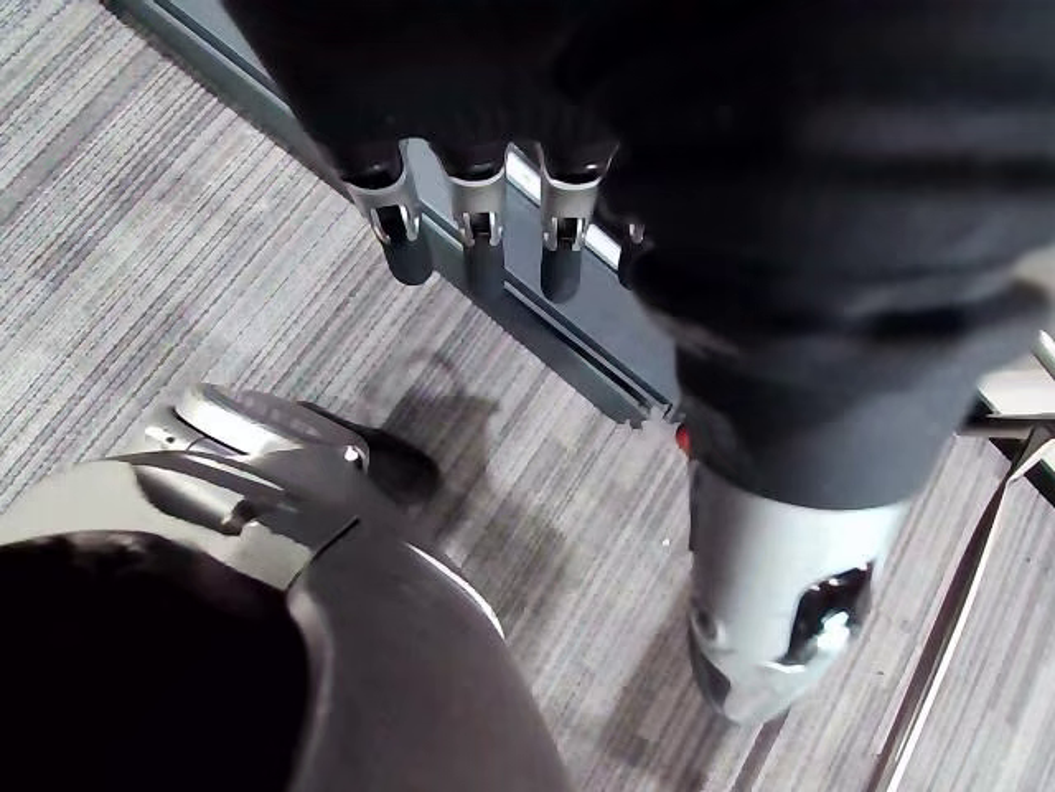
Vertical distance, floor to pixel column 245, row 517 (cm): 41.2
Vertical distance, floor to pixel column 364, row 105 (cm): 51.3
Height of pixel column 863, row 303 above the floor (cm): 54.9
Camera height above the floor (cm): 59.6
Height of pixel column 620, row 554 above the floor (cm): 0.0
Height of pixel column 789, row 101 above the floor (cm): 55.6
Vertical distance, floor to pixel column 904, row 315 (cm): 55.0
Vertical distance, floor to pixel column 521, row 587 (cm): 0.0
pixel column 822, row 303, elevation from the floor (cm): 54.7
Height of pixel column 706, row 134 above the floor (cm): 54.9
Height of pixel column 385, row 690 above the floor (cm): 46.0
